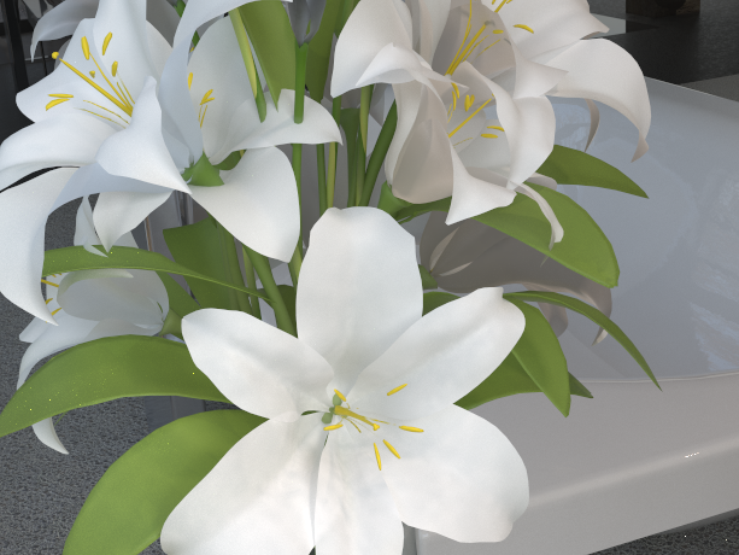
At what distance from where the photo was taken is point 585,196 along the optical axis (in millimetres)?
2688

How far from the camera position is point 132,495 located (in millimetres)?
574

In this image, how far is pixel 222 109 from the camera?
64cm

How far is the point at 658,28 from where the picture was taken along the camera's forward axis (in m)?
4.66

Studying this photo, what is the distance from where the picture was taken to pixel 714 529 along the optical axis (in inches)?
73.6

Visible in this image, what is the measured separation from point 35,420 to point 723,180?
6.31 feet

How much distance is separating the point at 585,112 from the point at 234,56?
7.19 ft

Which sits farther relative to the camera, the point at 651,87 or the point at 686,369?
the point at 651,87

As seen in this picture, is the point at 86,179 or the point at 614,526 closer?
the point at 86,179

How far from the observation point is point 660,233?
2429 millimetres

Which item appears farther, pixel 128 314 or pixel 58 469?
pixel 58 469

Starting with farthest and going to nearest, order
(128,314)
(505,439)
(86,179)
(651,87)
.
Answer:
(651,87) → (128,314) → (505,439) → (86,179)

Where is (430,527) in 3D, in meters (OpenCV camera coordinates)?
(0.03, 0.13, 0.58)

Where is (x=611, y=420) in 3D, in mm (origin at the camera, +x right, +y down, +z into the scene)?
(270, 158, 1232)

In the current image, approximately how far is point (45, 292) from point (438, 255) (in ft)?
7.87

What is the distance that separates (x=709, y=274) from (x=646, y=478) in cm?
122

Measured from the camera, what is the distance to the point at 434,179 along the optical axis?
1.91 feet

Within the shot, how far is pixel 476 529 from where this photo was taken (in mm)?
586

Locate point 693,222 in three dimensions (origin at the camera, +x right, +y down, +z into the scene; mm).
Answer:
(695, -120, 2341)

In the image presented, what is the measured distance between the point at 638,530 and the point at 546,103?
0.69 metres

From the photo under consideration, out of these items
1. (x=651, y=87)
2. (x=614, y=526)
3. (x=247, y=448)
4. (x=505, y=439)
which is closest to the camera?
(x=247, y=448)

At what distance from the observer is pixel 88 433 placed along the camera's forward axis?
7.47 feet

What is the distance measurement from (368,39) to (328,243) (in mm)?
112
